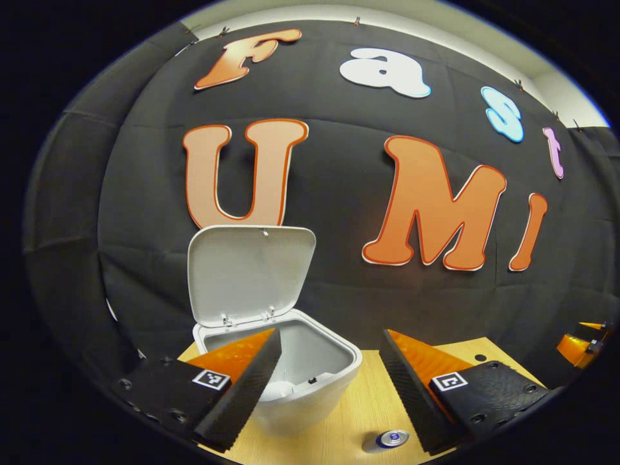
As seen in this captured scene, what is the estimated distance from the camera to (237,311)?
346mm

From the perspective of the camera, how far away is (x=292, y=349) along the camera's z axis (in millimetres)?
418

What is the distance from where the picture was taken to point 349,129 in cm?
41.9

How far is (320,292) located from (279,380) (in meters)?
0.324

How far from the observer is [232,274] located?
0.326m

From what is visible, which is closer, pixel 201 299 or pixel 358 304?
pixel 201 299

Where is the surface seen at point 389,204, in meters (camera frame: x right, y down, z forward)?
(0.183, -0.075, 0.449)

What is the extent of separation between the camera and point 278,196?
45.5 centimetres

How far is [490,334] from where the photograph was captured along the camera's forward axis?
560mm

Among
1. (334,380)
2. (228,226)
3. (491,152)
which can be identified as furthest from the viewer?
(491,152)

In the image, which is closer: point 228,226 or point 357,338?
point 228,226

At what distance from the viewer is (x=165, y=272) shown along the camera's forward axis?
533mm

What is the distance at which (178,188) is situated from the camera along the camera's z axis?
1.640ft

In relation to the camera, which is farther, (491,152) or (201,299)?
(491,152)

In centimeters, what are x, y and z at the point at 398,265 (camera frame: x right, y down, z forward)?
(22.7, 9.8, 49.4)

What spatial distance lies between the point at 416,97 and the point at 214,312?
0.733 m

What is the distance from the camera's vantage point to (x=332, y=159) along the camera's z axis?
440 mm

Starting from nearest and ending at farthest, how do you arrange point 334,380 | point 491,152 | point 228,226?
1. point 334,380
2. point 228,226
3. point 491,152

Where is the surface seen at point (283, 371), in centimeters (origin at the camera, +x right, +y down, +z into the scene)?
(-8.2, 42.3, 43.6)

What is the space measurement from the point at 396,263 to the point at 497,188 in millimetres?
412

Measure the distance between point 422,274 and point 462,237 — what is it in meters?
0.162

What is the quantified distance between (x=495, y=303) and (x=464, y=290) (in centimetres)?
24.5

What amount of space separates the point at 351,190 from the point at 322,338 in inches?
14.38
